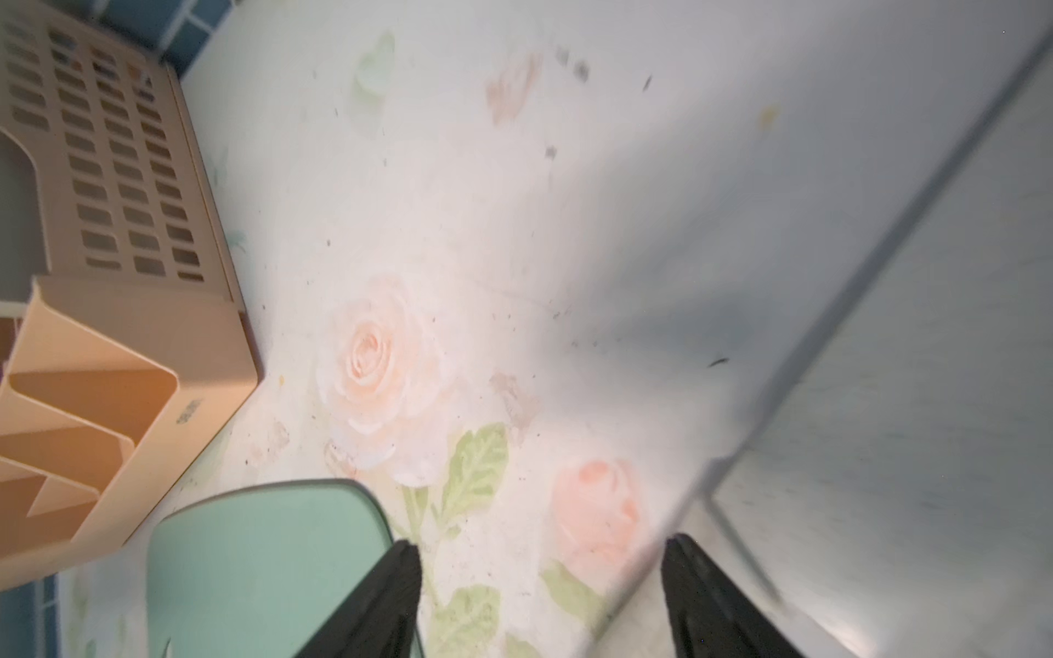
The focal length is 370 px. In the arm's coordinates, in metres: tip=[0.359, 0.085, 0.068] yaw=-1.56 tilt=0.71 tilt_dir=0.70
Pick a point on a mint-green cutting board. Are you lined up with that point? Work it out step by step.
Mint-green cutting board: at (258, 560)
Where the gripper would land if it went straight down: (610, 483)
Gap right in the image ≈ -0.256 m
Gap up in the image ≈ -0.090 m
Image right, in the arm's axes = (cos(yaw), sin(yaw)) = (cos(-1.56), sin(-1.56)) = (0.011, -1.000)
Image up, in the arm's axes = (-sin(yaw), cos(yaw)) = (1.000, 0.011)
Move = gap right × image right + gap up × image up = -0.256 × (0.011, -1.000) + (-0.090) × (1.000, 0.011) = (-0.093, 0.255) m
New position = tip + move = (0.359, 0.085) + (-0.093, 0.255) = (0.266, 0.340) m
Distance to move = √((-0.093)² + 0.255²) = 0.271 m
Lined up (within 0.02 m)? 0.271 ≥ 0.02, so no
